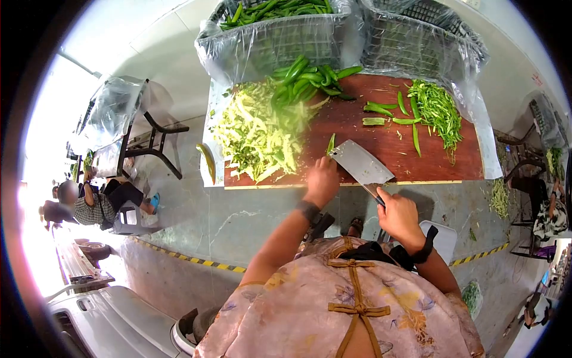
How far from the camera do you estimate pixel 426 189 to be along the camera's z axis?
1.143 meters

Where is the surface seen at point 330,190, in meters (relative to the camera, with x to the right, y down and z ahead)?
(0.070, 0.002, 0.444)

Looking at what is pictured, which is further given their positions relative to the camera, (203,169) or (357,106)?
(203,169)

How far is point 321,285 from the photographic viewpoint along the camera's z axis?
232 millimetres

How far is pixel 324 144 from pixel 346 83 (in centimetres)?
23.7

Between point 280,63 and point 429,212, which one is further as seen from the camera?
point 429,212

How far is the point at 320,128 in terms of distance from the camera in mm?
526

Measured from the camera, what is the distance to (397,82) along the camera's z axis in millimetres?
514

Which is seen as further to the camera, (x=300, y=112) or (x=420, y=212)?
(x=420, y=212)

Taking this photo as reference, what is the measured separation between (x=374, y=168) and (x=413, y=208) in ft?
0.522

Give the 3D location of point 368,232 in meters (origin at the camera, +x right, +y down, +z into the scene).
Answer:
(0.441, 0.291, 1.152)

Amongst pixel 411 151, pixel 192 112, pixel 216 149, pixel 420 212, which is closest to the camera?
pixel 411 151

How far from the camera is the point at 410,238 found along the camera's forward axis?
0.303 m

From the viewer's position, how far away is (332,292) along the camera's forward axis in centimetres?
21.9

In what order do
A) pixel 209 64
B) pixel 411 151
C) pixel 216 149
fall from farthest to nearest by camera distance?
pixel 216 149
pixel 411 151
pixel 209 64

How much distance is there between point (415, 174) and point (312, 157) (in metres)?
0.331

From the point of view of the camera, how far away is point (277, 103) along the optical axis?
1.733 feet

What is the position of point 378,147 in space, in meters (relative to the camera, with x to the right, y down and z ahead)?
(0.229, -0.127, 0.508)

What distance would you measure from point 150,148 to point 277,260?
1.310 m

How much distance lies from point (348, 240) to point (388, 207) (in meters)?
0.121

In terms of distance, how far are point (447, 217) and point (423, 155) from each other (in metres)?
1.027

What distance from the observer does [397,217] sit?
0.322 metres

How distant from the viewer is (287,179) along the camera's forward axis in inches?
21.17
